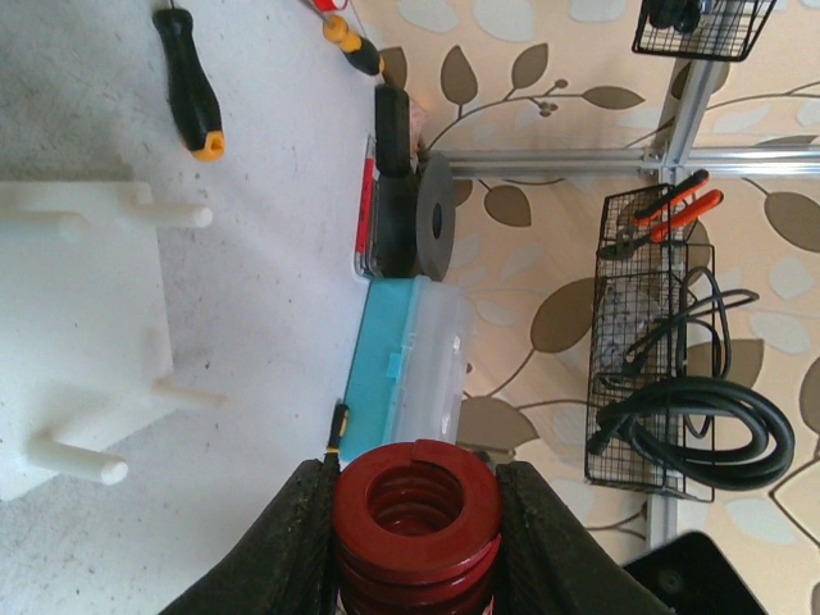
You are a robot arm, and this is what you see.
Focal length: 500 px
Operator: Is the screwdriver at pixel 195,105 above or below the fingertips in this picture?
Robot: Above
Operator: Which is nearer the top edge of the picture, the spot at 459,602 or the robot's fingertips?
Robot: The robot's fingertips
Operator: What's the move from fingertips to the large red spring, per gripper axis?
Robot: Left: 0.0 inches / down: 0.1 inches / back: 0.1 inches
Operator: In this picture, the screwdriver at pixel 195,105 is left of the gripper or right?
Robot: Left
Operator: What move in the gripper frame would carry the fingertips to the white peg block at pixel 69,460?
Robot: Left: 7.1 inches / down: 4.2 inches / forward: 4.8 inches
